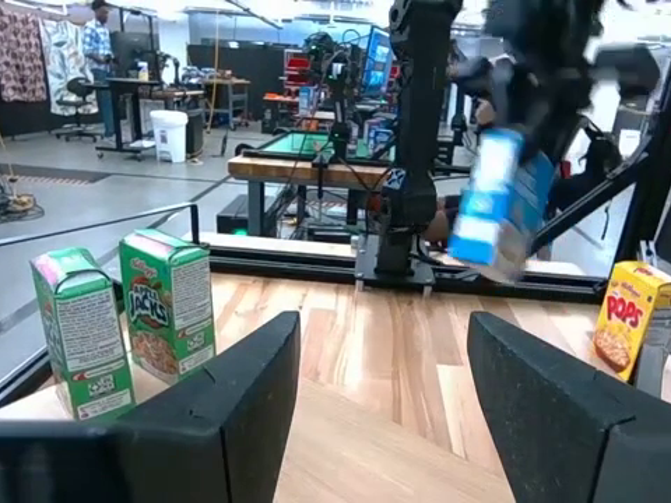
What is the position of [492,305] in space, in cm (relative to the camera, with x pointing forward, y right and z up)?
(69.6, 24.5, -8.4)

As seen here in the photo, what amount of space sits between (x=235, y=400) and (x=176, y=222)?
333.9 cm

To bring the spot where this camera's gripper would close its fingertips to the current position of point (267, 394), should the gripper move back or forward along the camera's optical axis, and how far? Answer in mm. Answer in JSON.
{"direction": "back", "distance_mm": 33}

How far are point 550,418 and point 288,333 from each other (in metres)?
0.049

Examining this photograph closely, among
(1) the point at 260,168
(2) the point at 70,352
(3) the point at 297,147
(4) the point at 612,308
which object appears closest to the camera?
(2) the point at 70,352

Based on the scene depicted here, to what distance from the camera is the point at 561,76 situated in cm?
37.0

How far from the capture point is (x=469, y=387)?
1.639 feet

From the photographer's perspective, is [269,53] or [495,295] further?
[269,53]

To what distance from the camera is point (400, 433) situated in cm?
36.8

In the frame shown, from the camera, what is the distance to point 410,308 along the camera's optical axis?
673 millimetres

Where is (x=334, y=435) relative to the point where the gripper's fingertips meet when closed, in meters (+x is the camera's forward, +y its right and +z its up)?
(0.256, -0.014, -0.129)

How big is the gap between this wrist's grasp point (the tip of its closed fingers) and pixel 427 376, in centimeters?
43.5

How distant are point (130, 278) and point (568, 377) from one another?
1.301 ft

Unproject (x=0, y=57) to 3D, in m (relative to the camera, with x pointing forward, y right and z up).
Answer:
(4.259, -3.094, 1.792)

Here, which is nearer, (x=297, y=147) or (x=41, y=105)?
(x=297, y=147)

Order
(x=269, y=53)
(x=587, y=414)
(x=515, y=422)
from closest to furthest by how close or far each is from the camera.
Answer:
(x=587, y=414) → (x=515, y=422) → (x=269, y=53)

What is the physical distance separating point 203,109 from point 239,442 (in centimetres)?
561.1

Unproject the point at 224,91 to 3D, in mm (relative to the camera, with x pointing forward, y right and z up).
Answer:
(5135, -1245, 1801)

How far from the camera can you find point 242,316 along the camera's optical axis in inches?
24.59

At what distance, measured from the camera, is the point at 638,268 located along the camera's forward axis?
51.7cm

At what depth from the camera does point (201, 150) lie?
216.03 inches

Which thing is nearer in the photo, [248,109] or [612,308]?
[612,308]

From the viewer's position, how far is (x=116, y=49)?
15.886ft

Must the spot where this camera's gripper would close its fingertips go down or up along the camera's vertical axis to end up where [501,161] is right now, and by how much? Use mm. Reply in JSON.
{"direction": "up", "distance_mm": 97}

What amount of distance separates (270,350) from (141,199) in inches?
166.62

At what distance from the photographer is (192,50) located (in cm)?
494.8

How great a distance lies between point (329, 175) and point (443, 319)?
1.146m
